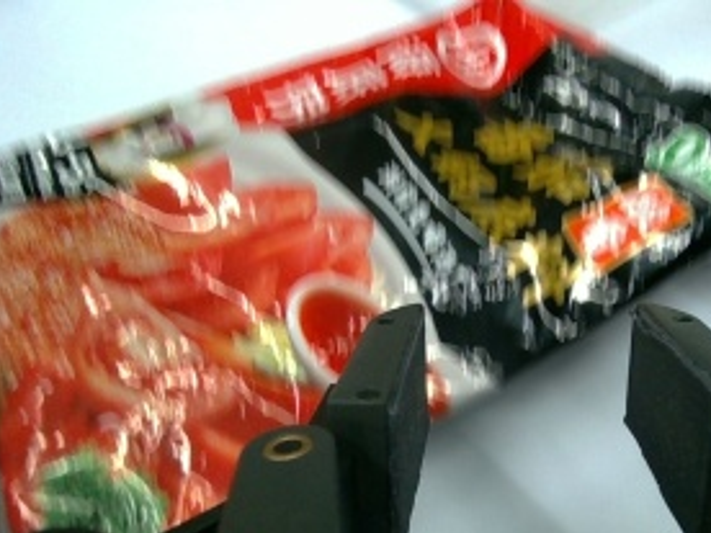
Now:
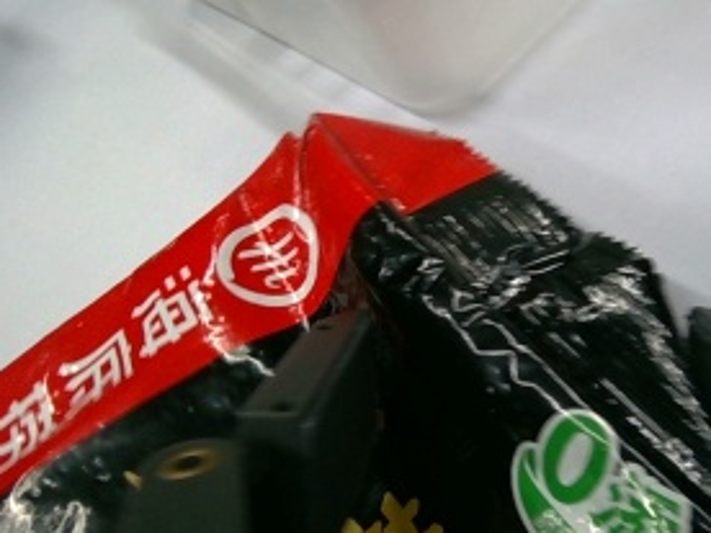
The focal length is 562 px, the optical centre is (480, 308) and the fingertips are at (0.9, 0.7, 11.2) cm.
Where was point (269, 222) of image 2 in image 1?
[473, 39]
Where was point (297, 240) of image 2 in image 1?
[491, 53]
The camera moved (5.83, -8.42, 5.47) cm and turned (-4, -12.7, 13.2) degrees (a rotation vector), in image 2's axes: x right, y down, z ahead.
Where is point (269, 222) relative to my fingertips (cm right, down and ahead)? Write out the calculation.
In image 1: (473, 39)
Lens distortion: small
Without the rotation = (473, 39) rotated by (4, 12.7, -13.2) degrees = (531, -19)
Parallax in x = 531 - 269 = 262 px
Pixels from centre = 531 - 480 = 51 px
Depth = (focal length * move right - pixels from centre * move ahead) / parallax = (562 * 5.83 - 51 * 5.47) / 262 = (3276.46 - 278.97) / 262 = 2997.49 / 262 = 11.4 cm
Right of the camera = (x - centre x) * depth / focal length = (269 - 480) * 11.4 / 562 = -4.3 cm
Down from the camera = (y - centre y) * depth / focal length = (222 - 308) * 11.4 / 562 = -1.7 cm
Offset = (right, down, depth) - fingertips = (-4.3, -1.7, 11.4) - (0.9, 0.7, 11.2) = (-5.2, -2.4, 0.2) cm
Is that point where the fingertips would close? no
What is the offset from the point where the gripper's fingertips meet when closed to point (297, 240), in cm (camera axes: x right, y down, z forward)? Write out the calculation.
In image 1: (491, 53)
Lens distortion: small
Without the rotation = (491, 53) rotated by (4, 12.7, -13.2) degrees = (552, -11)
Parallax in x = 552 - 297 = 255 px
Pixels from centre = 552 - 480 = 72 px
Depth = (focal length * move right - pixels from centre * move ahead) / parallax = (562 * 5.83 - 72 * 5.47) / 255 = (3276.46 - 393.84) / 255 = 2882.62 / 255 = 11.3 cm
Right of the camera = (x - centre x) * depth / focal length = (297 - 480) * 11.3 / 562 = -3.7 cm
Down from the camera = (y - centre y) * depth / focal length = (240 - 308) * 11.3 / 562 = -1.4 cm
Offset = (right, down, depth) - fingertips = (-3.7, -1.4, 11.3) - (0.9, 0.7, 11.2) = (-4.6, -2.1, 0.1) cm
Is that point where the fingertips would close? no
